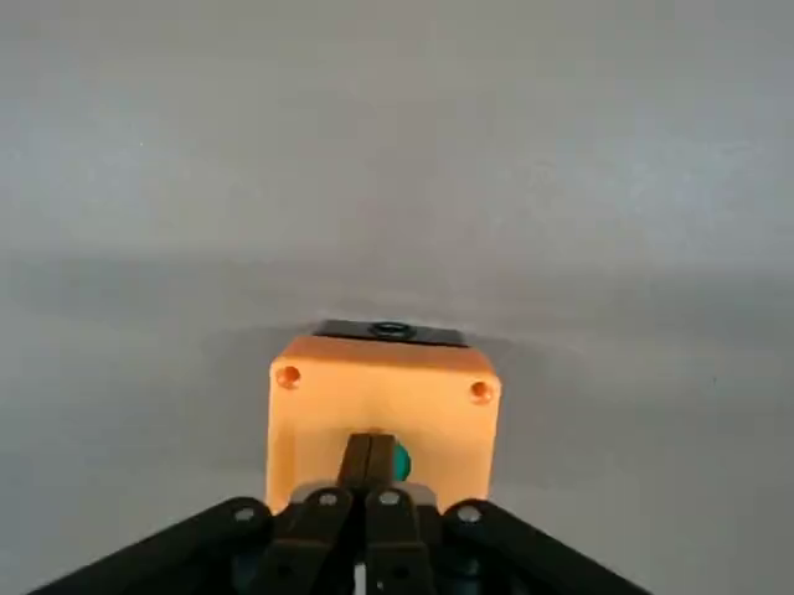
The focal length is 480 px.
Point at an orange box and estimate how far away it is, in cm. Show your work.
Pixel: (431, 396)
Edge pixels: (268, 422), (495, 431)
Apparent size = √((495 − 268)² + (431 − 422)²) = 227 px
Physical size ≈ 7.6 cm
Distance from the camera = focal length × physical size ÷ apparent size = 480 × 7.6 ÷ 227 = 16.1 cm
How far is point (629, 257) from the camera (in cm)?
22.9
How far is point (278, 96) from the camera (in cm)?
22.2
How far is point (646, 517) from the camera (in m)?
0.247
